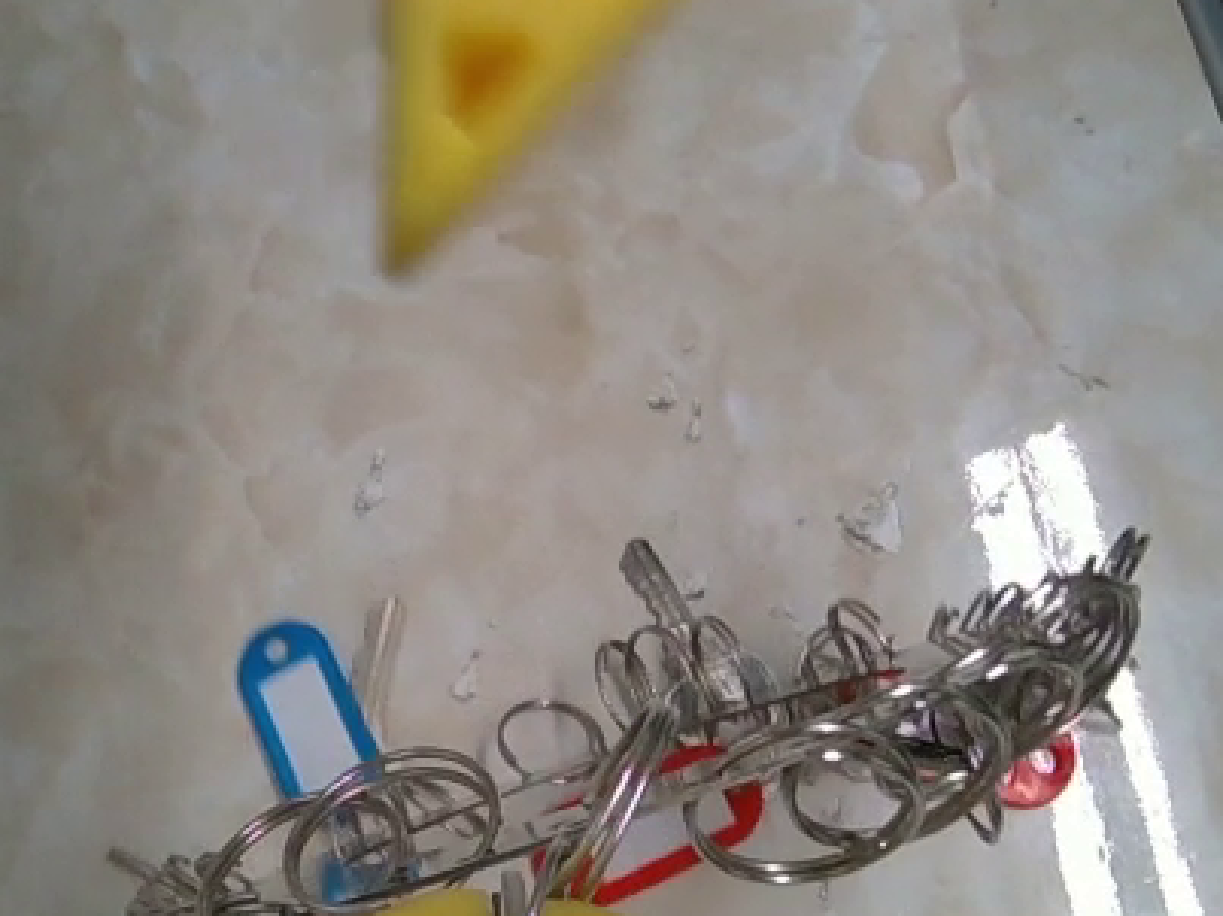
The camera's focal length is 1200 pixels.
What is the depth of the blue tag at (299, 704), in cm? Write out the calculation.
Physical size ~ 2.4 cm
Edge pixels: (252, 727), (351, 680)
Size in pixels = sqrt((351 - 252)**2 + (727 - 680)**2) = 110 px
Distance from the camera = focal length * physical size / size in pixels = 1200 * 2.4 / 110 = 26.2 cm
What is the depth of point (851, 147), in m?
0.30
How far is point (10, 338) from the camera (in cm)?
30.8
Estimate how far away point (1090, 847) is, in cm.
23.6
